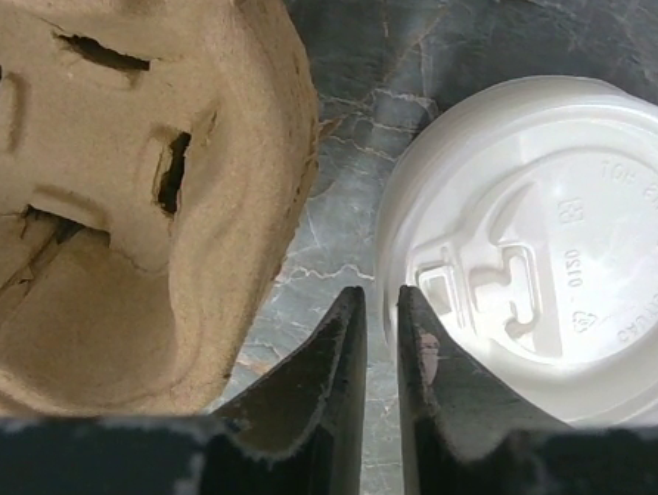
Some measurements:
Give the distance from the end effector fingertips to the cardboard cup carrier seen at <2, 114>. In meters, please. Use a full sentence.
Distance from the claw tips to the cardboard cup carrier seen at <2, 114> is estimated at 0.099 m.
